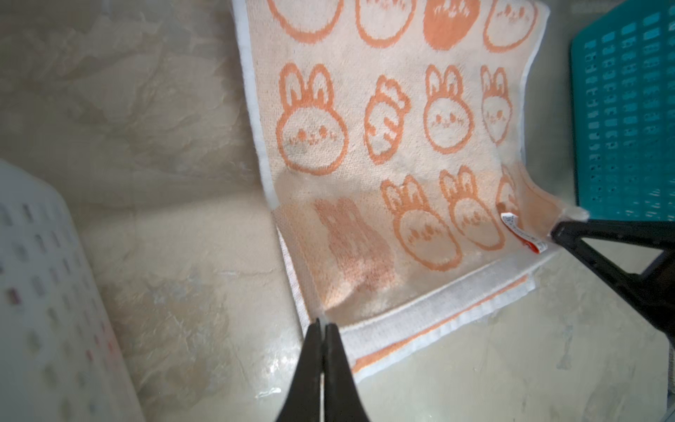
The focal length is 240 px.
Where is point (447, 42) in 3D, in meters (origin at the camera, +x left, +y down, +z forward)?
(-0.097, -0.118, 0.185)

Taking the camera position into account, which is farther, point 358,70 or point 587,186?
point 587,186

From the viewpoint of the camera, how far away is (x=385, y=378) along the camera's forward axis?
7.85 inches

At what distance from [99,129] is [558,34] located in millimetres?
420

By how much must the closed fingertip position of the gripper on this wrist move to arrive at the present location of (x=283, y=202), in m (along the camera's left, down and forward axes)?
(0.025, -0.052, 0.052)

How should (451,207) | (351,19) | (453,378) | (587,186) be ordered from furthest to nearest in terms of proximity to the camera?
(587,186) → (453,378) → (451,207) → (351,19)

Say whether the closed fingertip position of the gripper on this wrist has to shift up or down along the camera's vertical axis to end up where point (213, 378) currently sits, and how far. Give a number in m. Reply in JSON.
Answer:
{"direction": "down", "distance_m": 0.054}

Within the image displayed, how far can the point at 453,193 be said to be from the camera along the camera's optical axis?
0.191m

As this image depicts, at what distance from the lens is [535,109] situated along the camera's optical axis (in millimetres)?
250

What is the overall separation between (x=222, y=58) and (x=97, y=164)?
87 millimetres

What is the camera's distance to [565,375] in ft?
0.981

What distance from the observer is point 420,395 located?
0.705 ft

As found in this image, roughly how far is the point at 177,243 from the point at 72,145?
0.068 m

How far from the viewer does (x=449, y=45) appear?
0.186m

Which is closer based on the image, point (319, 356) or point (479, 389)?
point (319, 356)

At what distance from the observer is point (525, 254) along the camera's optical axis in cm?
17.8

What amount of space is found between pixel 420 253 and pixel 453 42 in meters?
0.159

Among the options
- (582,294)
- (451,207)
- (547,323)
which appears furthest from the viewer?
(582,294)

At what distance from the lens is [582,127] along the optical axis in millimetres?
253

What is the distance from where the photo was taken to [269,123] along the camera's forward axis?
146 millimetres

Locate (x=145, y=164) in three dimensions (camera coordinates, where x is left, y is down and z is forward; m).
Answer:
(0.100, -0.020, 0.132)

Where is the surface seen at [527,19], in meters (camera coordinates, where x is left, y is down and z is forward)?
(-0.176, -0.148, 0.203)

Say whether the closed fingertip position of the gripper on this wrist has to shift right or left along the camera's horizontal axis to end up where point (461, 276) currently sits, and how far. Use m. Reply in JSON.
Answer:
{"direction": "right", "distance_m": 0.089}

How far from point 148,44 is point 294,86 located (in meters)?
0.081

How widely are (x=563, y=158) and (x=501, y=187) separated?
0.458 ft

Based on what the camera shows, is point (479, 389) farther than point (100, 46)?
Yes

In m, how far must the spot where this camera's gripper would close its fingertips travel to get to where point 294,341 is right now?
0.088
